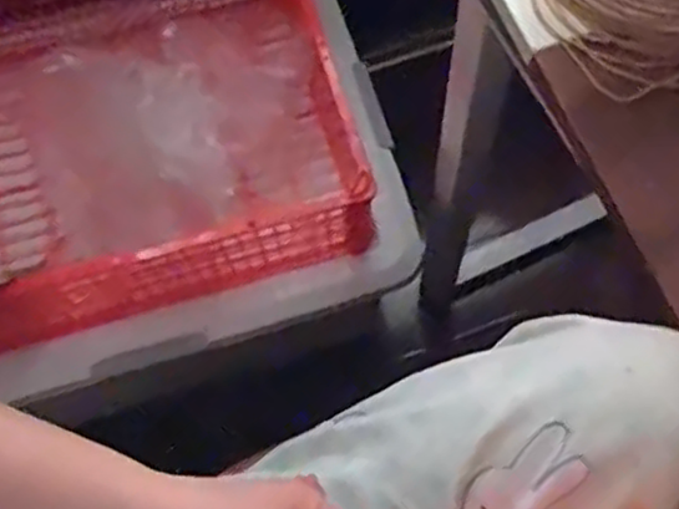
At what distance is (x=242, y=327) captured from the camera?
36.00 inches

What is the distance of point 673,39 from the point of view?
0.512 meters

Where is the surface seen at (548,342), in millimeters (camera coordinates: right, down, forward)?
(109, 46, 425)

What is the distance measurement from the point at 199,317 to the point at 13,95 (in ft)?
1.130

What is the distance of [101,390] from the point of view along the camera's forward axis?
0.903m

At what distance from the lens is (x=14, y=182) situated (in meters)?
0.982

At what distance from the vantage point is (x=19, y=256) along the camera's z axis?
95.7 centimetres

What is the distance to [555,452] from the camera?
1.270 feet

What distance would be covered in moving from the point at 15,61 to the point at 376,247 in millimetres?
468

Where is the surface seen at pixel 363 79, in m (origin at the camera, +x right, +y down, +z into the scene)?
(0.033, -0.213, 1.028)

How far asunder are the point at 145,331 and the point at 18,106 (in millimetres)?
315

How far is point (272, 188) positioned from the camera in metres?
0.978

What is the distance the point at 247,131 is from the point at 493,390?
610 millimetres

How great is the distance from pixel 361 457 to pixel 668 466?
0.527 feet

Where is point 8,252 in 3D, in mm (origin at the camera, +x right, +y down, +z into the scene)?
(-356, -2, 958)

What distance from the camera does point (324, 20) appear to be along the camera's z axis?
1.013 meters

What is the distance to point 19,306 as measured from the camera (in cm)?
82.5
